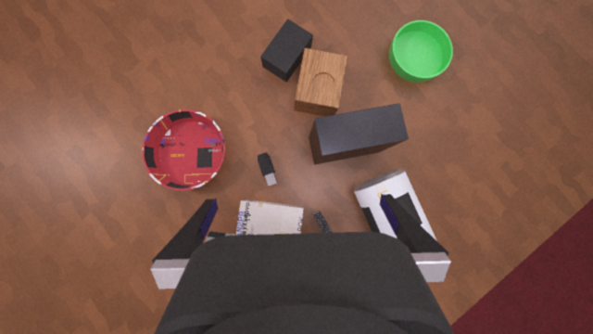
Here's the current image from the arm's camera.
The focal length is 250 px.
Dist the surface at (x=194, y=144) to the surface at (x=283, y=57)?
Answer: 169 millimeters
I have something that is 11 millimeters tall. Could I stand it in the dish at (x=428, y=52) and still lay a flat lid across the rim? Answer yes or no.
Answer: yes
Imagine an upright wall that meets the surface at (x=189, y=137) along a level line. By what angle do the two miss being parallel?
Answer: 90 deg
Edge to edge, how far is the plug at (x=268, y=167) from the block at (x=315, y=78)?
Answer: 72 millimeters
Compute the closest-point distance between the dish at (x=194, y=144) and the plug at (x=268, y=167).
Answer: 43 millimeters
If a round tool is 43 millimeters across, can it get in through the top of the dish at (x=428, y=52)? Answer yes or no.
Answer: yes
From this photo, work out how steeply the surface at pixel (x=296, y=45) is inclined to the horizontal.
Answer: 0 deg
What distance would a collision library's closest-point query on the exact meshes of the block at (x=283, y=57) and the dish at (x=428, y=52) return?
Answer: 112 millimeters
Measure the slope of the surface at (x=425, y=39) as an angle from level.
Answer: 1 deg
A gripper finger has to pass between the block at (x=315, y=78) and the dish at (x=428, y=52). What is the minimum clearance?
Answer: 72 millimeters
